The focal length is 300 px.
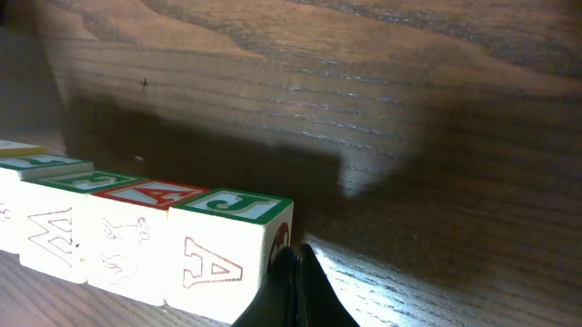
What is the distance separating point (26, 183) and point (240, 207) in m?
0.077

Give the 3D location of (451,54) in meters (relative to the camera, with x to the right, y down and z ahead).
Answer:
(0.047, -0.032, 0.085)

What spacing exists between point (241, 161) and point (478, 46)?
8.7 centimetres

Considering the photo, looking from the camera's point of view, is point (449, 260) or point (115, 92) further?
point (115, 92)

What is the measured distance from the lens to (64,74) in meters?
0.159

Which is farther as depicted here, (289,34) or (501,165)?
(289,34)

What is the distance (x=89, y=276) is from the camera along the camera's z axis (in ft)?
0.312

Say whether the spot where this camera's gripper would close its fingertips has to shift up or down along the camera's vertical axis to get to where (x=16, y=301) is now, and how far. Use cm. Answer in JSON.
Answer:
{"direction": "down", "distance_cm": 6.1}

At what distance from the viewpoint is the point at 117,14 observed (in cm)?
13.9

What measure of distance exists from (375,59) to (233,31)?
0.056 m

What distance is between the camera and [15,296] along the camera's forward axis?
0.662 ft

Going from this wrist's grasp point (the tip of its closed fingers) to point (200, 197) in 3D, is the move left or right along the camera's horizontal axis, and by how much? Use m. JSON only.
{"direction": "left", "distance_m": 0.029}

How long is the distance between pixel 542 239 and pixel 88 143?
19.4 centimetres

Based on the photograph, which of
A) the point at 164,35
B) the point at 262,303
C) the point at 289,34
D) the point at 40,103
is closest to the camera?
the point at 262,303

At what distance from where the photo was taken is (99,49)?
14.6cm

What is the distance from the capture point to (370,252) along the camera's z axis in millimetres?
100

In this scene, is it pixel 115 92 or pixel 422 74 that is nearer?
pixel 422 74

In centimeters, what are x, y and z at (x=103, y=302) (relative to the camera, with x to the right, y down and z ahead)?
(-10.3, 7.8, 16.3)

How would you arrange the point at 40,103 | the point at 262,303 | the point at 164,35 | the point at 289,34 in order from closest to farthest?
the point at 262,303, the point at 289,34, the point at 164,35, the point at 40,103

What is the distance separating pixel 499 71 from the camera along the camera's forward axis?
0.265ft

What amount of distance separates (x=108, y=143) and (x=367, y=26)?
134 millimetres

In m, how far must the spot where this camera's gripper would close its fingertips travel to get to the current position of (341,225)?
0.024

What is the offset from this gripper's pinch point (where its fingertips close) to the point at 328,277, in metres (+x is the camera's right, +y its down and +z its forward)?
(0.015, 0.007, 0.012)

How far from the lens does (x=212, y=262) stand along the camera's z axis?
7.9 cm

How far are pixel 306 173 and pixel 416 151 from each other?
3.8 centimetres

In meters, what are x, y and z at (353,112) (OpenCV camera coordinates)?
(0.022, -0.017, 0.099)

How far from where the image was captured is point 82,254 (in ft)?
0.311
